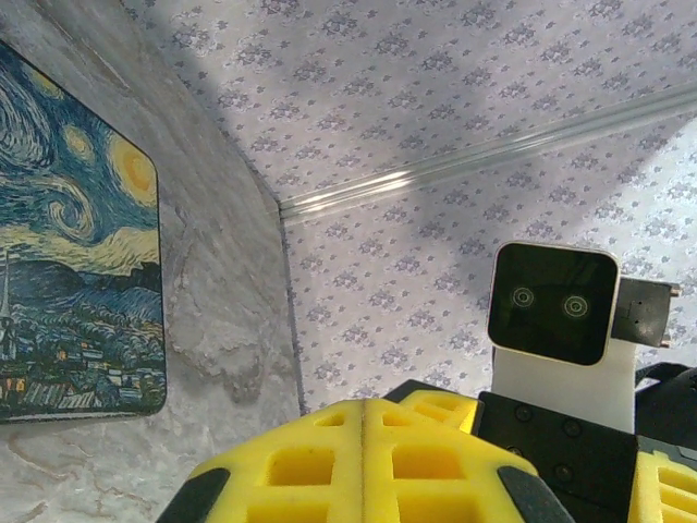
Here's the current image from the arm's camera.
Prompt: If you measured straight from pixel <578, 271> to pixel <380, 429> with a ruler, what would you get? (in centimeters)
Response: Roughly 10.0 centimeters in a straight line.

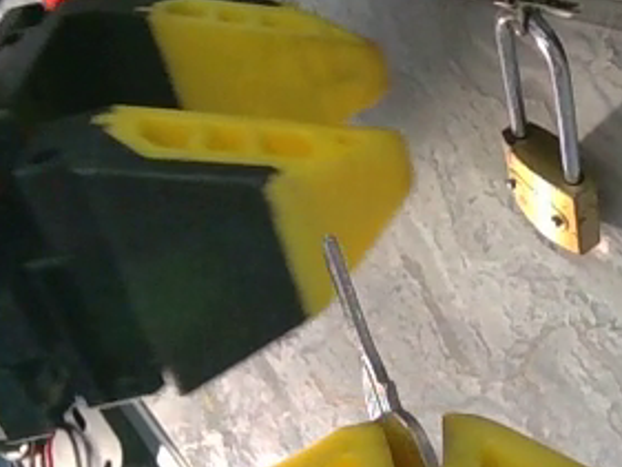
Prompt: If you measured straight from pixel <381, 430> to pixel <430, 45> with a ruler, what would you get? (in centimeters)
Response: Roughly 20.7 centimeters in a straight line.

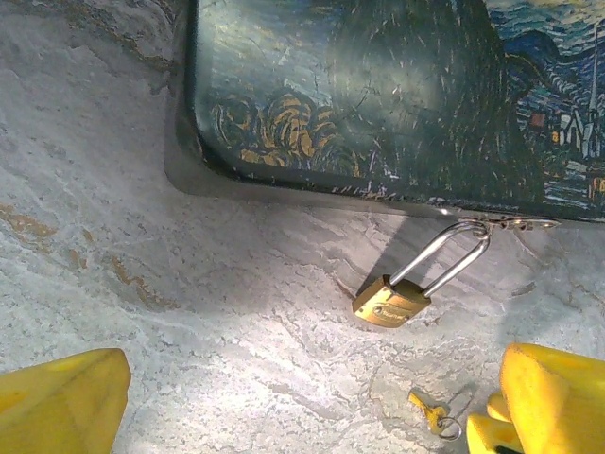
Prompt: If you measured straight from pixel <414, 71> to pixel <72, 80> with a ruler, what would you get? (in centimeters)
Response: Roughly 12.4 centimeters in a straight line.

